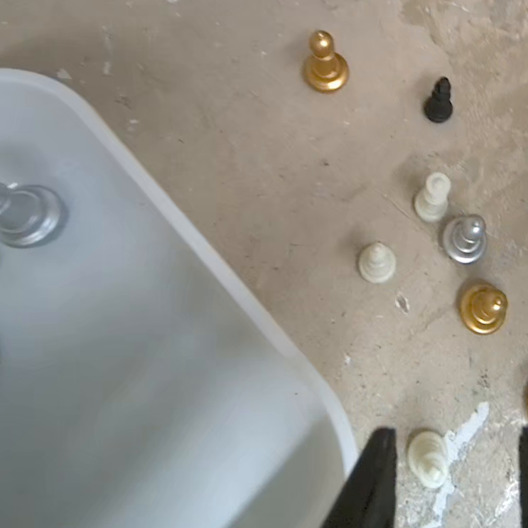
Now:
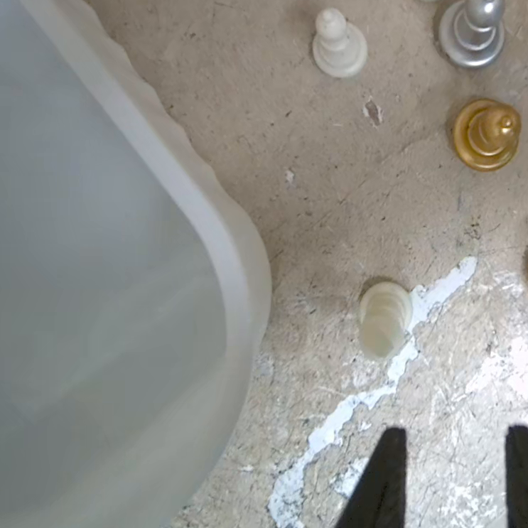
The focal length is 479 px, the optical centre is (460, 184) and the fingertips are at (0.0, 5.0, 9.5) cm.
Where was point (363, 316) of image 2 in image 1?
[411, 463]
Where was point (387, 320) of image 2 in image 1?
[429, 463]
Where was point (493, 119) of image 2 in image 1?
[488, 298]
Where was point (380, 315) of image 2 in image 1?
[423, 459]
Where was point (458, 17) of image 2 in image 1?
[455, 231]
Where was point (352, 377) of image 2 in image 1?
[406, 517]
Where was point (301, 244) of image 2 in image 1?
[359, 411]
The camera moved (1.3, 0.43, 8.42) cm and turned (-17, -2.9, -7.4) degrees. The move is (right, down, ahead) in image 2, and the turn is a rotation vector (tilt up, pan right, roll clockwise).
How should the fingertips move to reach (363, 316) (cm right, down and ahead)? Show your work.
In image 1: (411, 463)
Lens distortion: small
With the camera's turn undone = (411, 463) rotated by (17, 2.9, 7.4) degrees = (417, 290)
Parallax in x = 417 - 363 = 54 px
Pixels from centre = 417 - 460 = -43 px
Depth = (focal length * move right - pixels from centre * move ahead) / parallax = (479 * 1.3 - (-43) * 8.42) / 54 = (622.7 - (-362.06)) / 54 = 984.76 / 54 = 18.2 cm
Right of the camera ≈ -3.7 cm
Down from the camera ≈ 4.7 cm
From the fingertips = (right, down, depth) - fingertips = (-3.7, 4.7, 18.2) - (0.0, 5.0, 9.5) = (-3.7, -0.3, 8.7) cm
If I closed now, would that point be between the fingertips? no
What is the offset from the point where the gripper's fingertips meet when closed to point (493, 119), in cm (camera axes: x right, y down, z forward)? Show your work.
In image 1: (488, 298)
Lens distortion: small, but non-square pixels can throw off triangulation
Depth ≈ 14.9 cm
Right of the camera = (x - centre x) * depth / focal length = (493 - 460) * 14.9 / 479 = 1.0 cm
Down from the camera = (y - centre y) * depth / focal length = (119 - 184) * 14.9 / 479 = -2.0 cm
From the fingertips = (right, down, depth) - fingertips = (1.0, -2.0, 14.9) - (0.0, 5.0, 9.5) = (1.0, -7.0, 5.4) cm
If I closed now, would that point be between the fingertips? no
